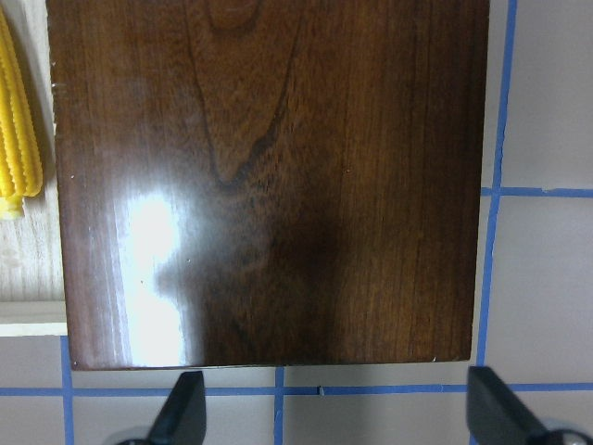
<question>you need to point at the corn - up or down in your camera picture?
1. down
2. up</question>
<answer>2</answer>
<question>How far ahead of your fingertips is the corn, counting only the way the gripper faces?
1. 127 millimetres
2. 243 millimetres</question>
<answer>2</answer>
